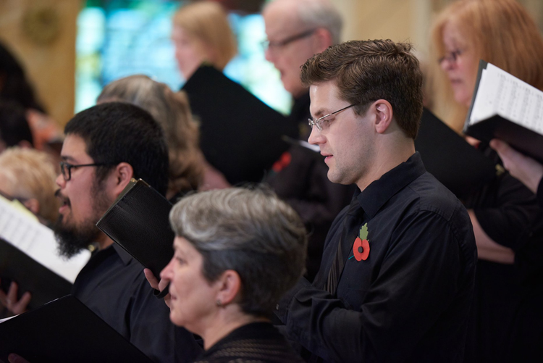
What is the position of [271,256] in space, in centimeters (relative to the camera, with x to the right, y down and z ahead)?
(0, 18, 292)

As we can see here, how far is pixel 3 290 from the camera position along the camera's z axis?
5.07 meters

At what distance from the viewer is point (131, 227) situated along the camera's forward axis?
12.0 ft

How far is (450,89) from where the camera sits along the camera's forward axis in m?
5.98

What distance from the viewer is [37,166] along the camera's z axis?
21.6 ft

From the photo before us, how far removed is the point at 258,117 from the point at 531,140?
2.36 m

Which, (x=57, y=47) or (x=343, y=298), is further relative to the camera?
(x=57, y=47)

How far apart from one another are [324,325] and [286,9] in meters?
3.52

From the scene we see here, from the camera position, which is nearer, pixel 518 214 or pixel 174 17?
pixel 518 214

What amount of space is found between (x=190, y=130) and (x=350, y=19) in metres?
8.72

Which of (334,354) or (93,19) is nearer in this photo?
(334,354)

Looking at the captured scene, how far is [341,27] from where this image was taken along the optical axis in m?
6.64

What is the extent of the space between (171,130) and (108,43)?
8.75m

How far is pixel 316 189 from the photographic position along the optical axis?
6.14 metres

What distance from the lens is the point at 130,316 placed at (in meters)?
4.21

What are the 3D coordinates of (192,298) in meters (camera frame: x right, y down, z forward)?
(-0.19, 0.28, 2.96)

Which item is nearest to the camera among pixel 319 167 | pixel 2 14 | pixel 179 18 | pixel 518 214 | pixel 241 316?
pixel 241 316

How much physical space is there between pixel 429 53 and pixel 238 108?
3.42 feet

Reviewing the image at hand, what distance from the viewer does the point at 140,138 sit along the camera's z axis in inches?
185

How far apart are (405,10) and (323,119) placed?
1068cm

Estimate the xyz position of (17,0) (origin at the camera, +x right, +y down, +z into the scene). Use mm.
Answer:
(-2645, -1887, 12969)

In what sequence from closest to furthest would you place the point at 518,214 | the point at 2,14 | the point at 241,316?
the point at 241,316 < the point at 518,214 < the point at 2,14

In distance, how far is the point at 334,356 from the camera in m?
3.15
